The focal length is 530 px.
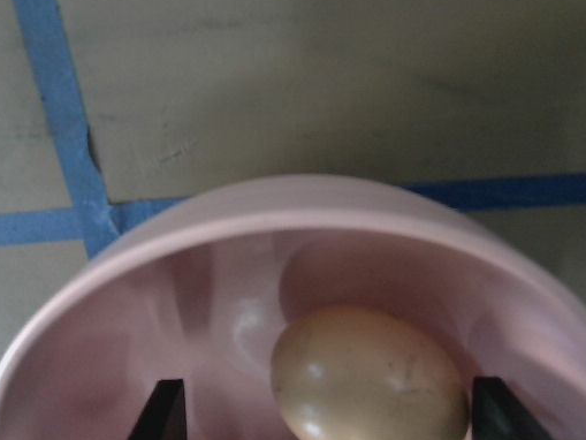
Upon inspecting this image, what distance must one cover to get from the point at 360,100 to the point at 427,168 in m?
0.027

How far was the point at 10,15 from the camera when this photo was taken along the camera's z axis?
0.119 metres

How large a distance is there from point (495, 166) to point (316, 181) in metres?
0.056

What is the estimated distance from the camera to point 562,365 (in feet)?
0.385

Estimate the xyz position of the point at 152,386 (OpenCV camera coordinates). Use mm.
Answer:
(-39, 46, 149)

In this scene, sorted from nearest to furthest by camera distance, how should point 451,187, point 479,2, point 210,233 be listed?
point 210,233 → point 479,2 → point 451,187

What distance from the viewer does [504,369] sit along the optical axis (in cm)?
13.6

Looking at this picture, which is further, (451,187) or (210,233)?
(451,187)

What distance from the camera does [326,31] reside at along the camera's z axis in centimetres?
12.3

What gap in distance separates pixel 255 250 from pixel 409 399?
2.07 inches

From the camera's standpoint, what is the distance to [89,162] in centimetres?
13.5

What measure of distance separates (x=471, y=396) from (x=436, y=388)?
2.2 centimetres

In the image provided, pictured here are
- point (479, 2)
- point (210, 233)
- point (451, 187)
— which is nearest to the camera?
point (210, 233)

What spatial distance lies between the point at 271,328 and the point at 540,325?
0.230 feet

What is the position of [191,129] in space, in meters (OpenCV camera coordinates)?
(-0.025, -0.023, 0.132)

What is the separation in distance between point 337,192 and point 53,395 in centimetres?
8.0

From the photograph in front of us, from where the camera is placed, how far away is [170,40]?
12.2 cm

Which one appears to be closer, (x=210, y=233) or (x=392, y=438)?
(x=210, y=233)

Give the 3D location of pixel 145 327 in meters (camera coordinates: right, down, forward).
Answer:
(-0.038, 0.027, 0.136)

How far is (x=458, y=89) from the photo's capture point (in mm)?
131

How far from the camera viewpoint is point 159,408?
133 millimetres

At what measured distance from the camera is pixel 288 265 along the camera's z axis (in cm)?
14.2

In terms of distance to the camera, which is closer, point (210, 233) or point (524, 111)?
point (210, 233)
